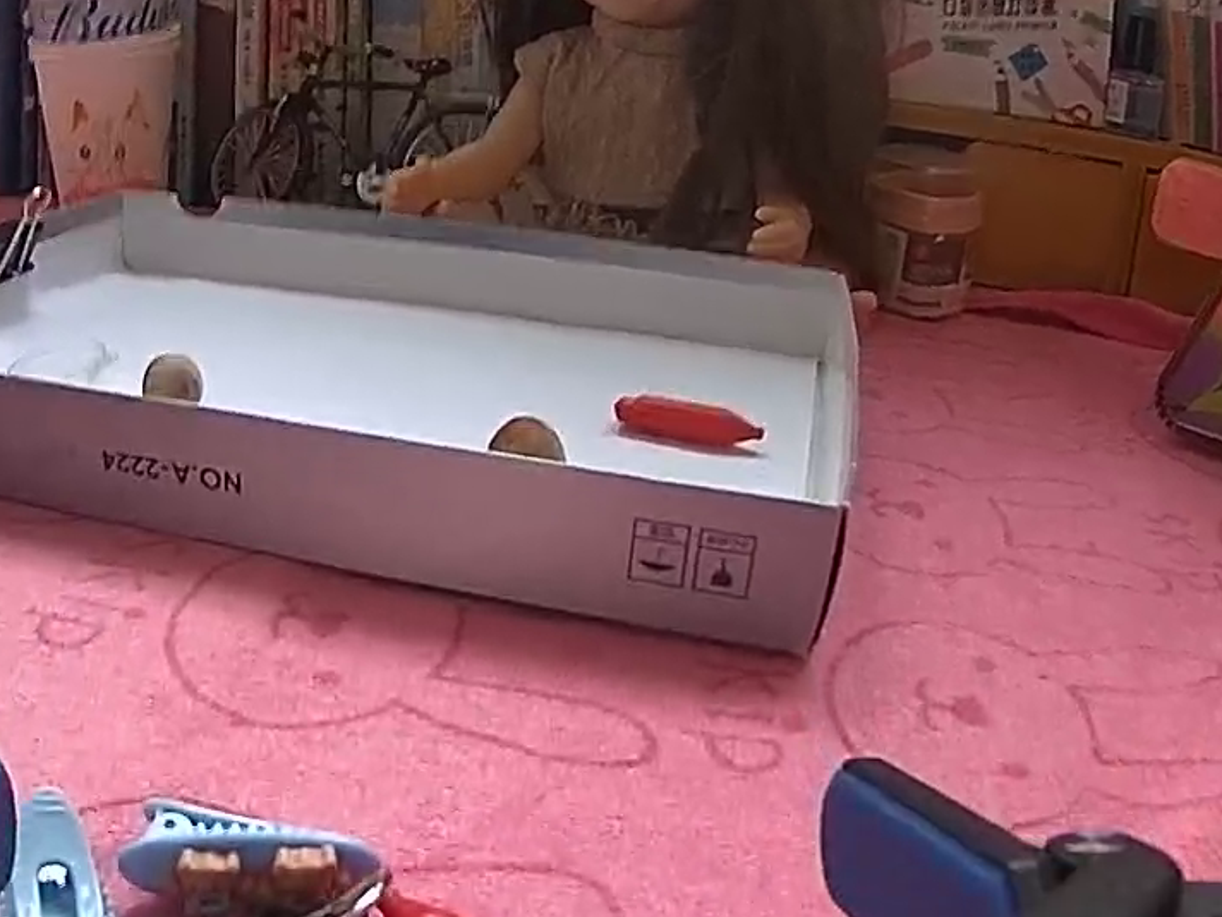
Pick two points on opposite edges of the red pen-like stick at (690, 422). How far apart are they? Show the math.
Physical size ~ 4.5 cm
Edge pixels: (615, 410), (763, 435)
Size in the image = sqrt((763 - 615)**2 + (435 - 410)**2) = 150 px
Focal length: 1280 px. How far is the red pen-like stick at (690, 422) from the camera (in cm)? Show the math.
Depth = focal length * physical size / size in the image = 1280 * 4.5 / 150 = 38.4 cm
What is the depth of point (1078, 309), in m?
0.551
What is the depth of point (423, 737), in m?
0.239
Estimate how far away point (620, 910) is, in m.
0.195
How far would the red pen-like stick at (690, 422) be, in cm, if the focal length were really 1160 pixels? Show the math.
Depth = focal length * physical size / size in the image = 1160 * 4.5 / 150 = 34.8 cm
